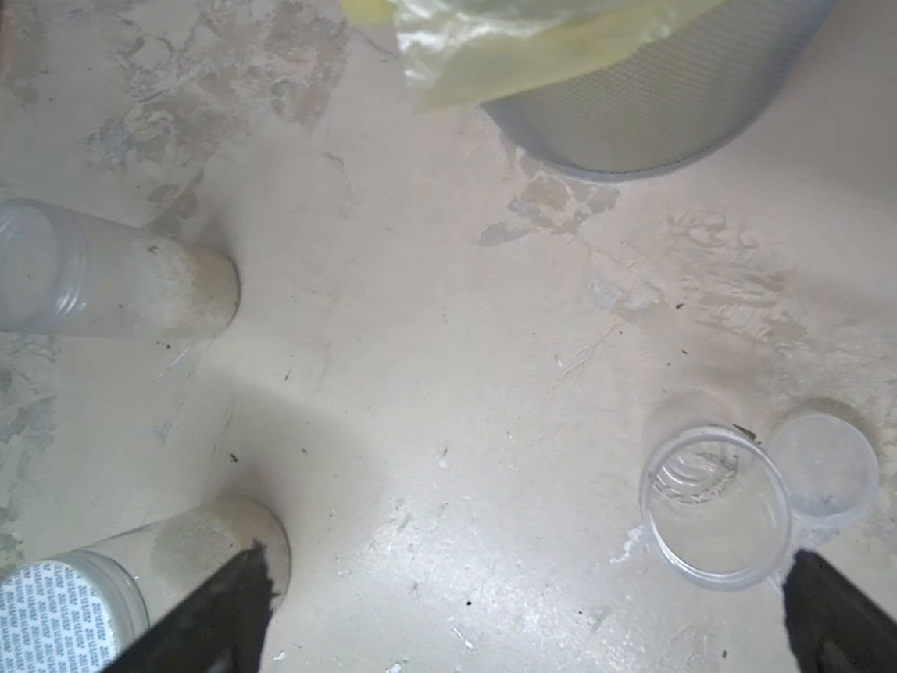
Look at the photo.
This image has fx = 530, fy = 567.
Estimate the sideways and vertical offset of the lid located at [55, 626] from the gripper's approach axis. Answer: left: 8.6 inches, down: 5.9 inches
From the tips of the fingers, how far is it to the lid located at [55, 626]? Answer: ~11.0 inches
